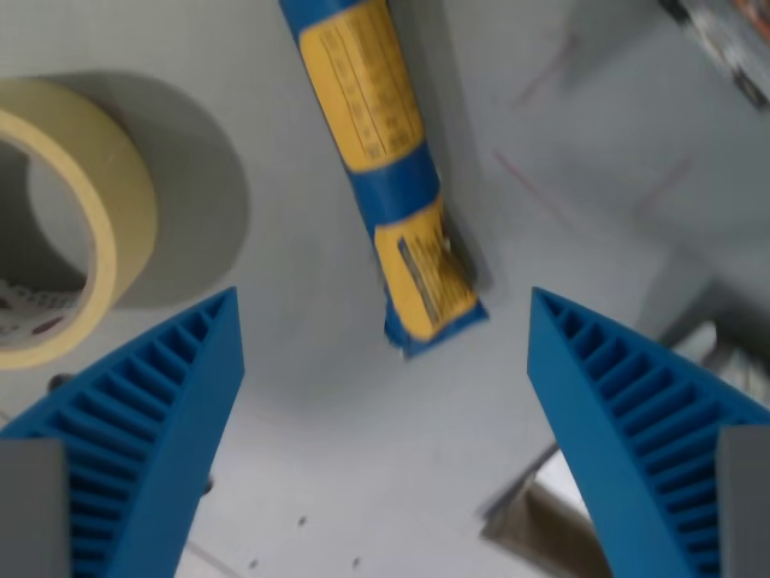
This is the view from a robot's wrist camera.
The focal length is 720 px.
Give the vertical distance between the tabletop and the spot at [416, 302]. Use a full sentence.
The spot at [416, 302] is 3.1 centimetres above the tabletop.
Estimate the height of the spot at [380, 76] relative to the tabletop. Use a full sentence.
The spot at [380, 76] is 3.3 centimetres above the tabletop.
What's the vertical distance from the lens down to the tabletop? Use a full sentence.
The lens's height over the tabletop is 28.3 centimetres.
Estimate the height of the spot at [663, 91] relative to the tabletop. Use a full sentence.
Relative to the tabletop, the height of the spot at [663, 91] is 0.0 centimetres.
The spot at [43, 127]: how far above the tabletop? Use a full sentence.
Relative to the tabletop, the height of the spot at [43, 127] is 4.3 centimetres.
